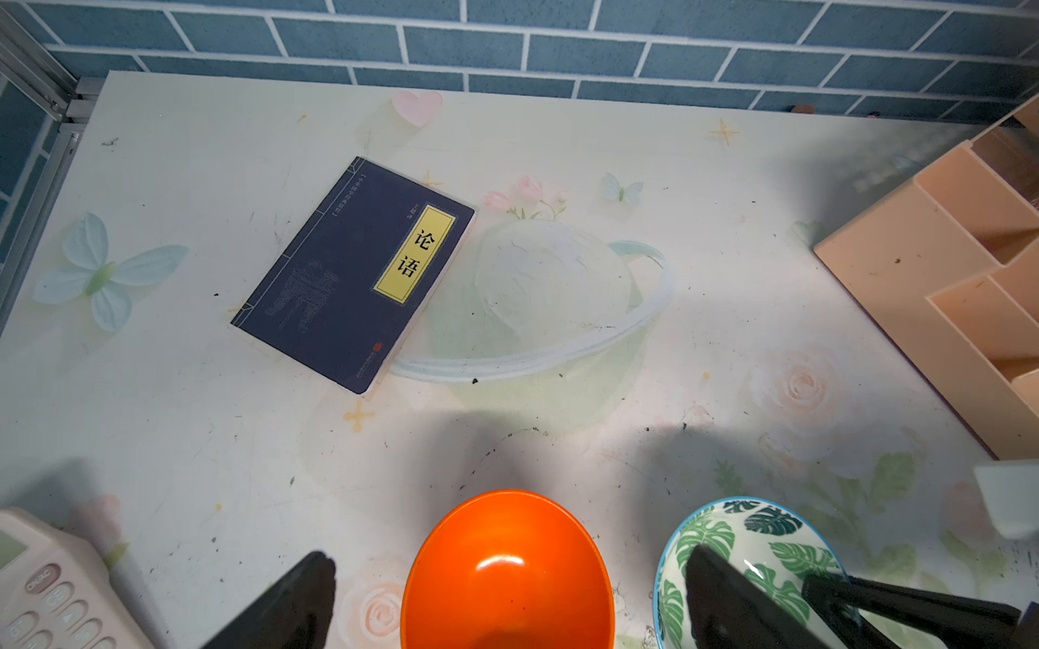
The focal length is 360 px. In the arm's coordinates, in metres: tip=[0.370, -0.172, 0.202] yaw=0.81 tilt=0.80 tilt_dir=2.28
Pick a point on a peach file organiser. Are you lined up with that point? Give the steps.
Peach file organiser: at (936, 258)
Spot straight below the gripper: (488, 507)
Offset right in the image ≈ 0.338 m
Offset up in the image ≈ 0.161 m
Image right, in the arm's axes = (cos(yaw), sin(yaw)) = (cos(0.81), sin(0.81)) = (0.689, 0.724)
Image up, in the arm's axes = (-sin(yaw), cos(yaw)) = (-0.724, 0.689)
Move = offset right * image right + offset up * image up = 0.338 * (0.689, 0.724) + 0.161 * (-0.724, 0.689) = (0.116, 0.356) m
Target = tip + move = (0.370, -0.172) + (0.116, 0.356) = (0.486, 0.184) m
Length of the move = sqrt(0.116^2 + 0.356^2) = 0.374 m
Lined up (within 0.02 m)? 0.374 >= 0.02, so no
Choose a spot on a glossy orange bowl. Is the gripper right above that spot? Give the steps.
Glossy orange bowl: at (506, 580)
Spot straight below the gripper: (488, 507)
Offset right in the image ≈ 0.014 m
Offset up in the image ≈ -0.046 m
Image right, in the arm's axes = (cos(yaw), sin(yaw)) = (cos(0.81), sin(0.81)) = (0.689, 0.724)
Image up, in the arm's axes = (-sin(yaw), cos(yaw)) = (-0.724, 0.689)
Move = offset right * image right + offset up * image up = 0.014 * (0.689, 0.724) + (-0.046) * (-0.724, 0.689) = (0.043, -0.022) m
Target = tip + move = (0.370, -0.172) + (0.043, -0.022) = (0.413, -0.194) m
Length of the move = sqrt(0.043^2 + (-0.022)^2) = 0.048 m
Lined up (within 0.02 m)? 0.048 >= 0.02, so no
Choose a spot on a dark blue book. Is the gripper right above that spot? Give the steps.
Dark blue book: at (333, 305)
Spot straight below the gripper: (488, 507)
Offset right in the image ≈ -0.127 m
Offset up in the image ≈ 0.142 m
Image right, in the arm's axes = (cos(yaw), sin(yaw)) = (cos(0.81), sin(0.81)) = (0.689, 0.724)
Image up, in the arm's axes = (-sin(yaw), cos(yaw)) = (-0.724, 0.689)
Move = offset right * image right + offset up * image up = -0.127 * (0.689, 0.724) + 0.142 * (-0.724, 0.689) = (-0.190, 0.006) m
Target = tip + move = (0.370, -0.172) + (-0.190, 0.006) = (0.180, -0.166) m
Length of the move = sqrt((-0.190)^2 + 0.006^2) = 0.190 m
Lined up (within 0.02 m)? 0.190 >= 0.02, so no
